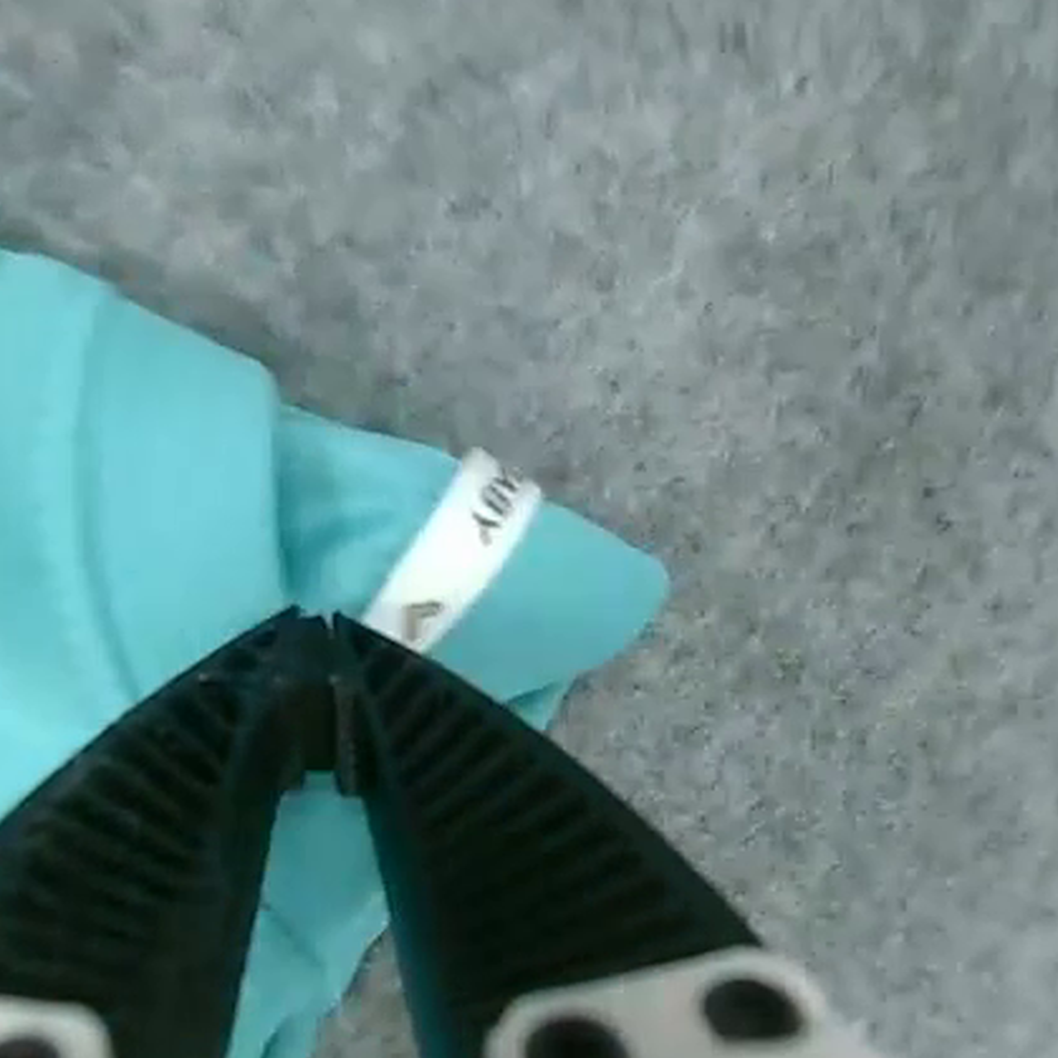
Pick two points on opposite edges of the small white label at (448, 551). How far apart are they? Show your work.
Physical size ≈ 1.0 cm
Edges: (419, 533), (492, 579)
Apparent size = √((492 - 419)² + (579 - 533)²) = 86 px
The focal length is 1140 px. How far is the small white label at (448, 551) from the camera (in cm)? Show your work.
Distance from the camera = focal length × physical size / apparent size = 1140 × 1.0 / 86 = 13.3 cm
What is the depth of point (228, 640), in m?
0.132
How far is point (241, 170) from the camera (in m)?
0.136
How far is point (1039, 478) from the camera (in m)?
0.179
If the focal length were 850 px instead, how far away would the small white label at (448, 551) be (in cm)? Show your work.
Distance from the camera = focal length × physical size / apparent size = 850 × 1.0 / 86 = 9.9 cm
